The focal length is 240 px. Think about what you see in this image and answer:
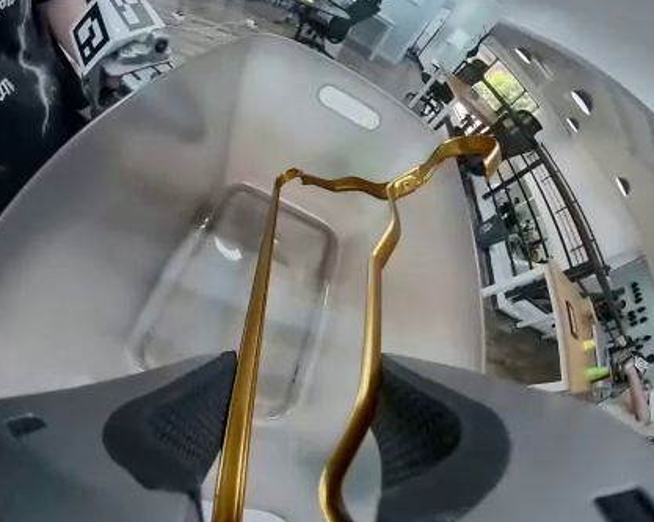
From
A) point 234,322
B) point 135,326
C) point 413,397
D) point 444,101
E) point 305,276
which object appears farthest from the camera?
point 444,101

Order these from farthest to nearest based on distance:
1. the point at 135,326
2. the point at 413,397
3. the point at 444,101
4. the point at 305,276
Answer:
the point at 444,101 > the point at 305,276 > the point at 135,326 > the point at 413,397

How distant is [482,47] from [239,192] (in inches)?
236.67

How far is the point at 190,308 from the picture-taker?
0.873 ft

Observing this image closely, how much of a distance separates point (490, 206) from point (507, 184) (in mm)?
355

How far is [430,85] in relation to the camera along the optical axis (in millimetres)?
2924

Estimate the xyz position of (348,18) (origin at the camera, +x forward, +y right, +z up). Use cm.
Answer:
(201.5, 36.0, 286.9)

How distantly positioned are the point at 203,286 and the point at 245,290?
2.23 inches

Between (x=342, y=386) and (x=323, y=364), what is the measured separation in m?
0.042

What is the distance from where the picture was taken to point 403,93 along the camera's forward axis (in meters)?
3.430

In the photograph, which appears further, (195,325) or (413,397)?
(195,325)

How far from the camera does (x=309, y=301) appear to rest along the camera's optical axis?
0.350 m

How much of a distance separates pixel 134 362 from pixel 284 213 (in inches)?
11.92

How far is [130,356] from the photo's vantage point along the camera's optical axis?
0.206 meters

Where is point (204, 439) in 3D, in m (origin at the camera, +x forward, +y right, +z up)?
(0.071, -0.043, -0.068)

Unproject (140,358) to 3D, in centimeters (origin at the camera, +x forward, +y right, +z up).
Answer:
(21.2, -20.5, -11.6)

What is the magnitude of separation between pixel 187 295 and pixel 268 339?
0.120 meters

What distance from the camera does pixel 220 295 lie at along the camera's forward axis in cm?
29.1

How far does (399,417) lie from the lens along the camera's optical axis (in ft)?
0.257

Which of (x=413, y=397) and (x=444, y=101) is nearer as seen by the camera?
(x=413, y=397)

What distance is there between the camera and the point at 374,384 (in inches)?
3.55

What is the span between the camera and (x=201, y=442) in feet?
0.227

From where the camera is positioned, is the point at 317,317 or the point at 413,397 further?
the point at 317,317
